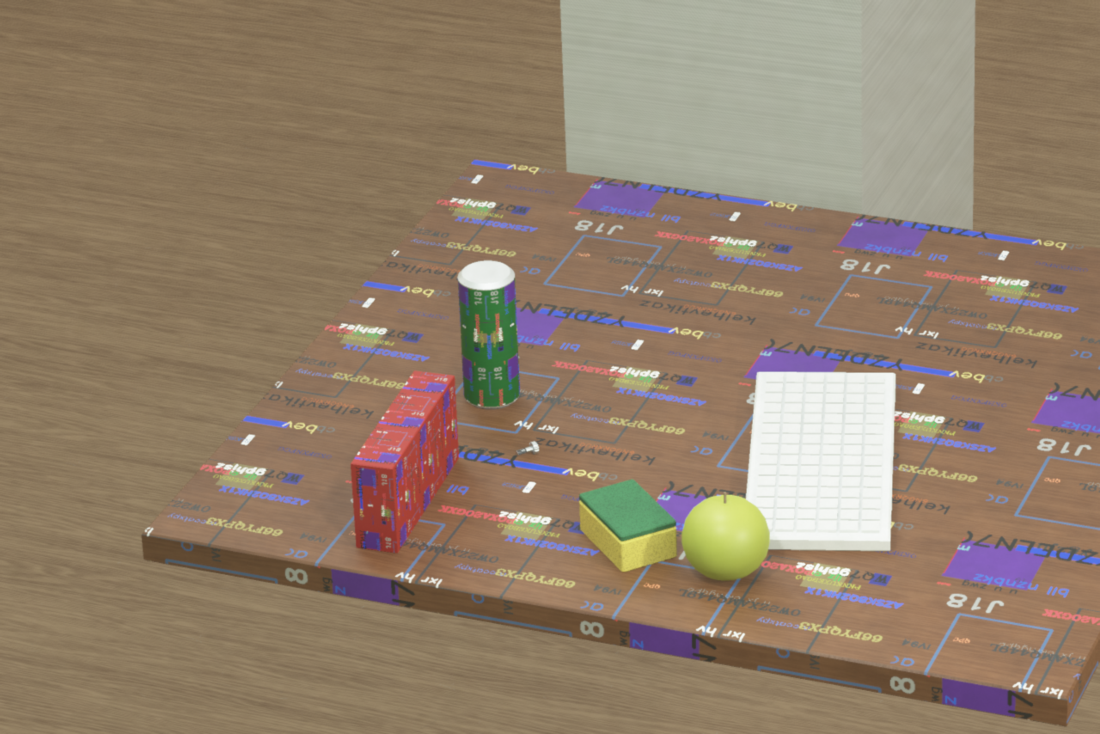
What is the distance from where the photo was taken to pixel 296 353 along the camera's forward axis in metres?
6.24

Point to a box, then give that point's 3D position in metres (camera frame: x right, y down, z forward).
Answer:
(405,461), at (-0.128, 0.084, 3.951)

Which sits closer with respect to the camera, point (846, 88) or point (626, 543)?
point (626, 543)

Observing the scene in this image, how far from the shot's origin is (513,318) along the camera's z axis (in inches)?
163.26

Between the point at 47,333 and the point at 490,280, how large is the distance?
7.505 ft

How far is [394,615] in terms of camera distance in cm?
562.6

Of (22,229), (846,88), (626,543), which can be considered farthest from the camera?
(22,229)

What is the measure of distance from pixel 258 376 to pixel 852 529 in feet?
7.71

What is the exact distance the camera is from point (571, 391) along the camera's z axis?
13.802ft

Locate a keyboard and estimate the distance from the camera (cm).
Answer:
(823, 459), 404.5 cm

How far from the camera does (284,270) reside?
645.6 centimetres

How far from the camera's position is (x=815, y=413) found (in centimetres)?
412.2

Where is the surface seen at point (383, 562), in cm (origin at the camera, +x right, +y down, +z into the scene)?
(-14.7, 17.3, 394.9)

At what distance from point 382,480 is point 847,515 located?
0.41 metres

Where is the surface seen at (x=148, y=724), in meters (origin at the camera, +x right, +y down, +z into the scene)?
(-0.489, 0.436, 5.428)

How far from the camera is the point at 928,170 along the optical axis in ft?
18.77

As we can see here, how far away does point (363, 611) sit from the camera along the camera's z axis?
5.64 m

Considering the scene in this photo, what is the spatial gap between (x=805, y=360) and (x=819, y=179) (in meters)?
1.24

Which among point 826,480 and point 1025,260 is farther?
point 1025,260
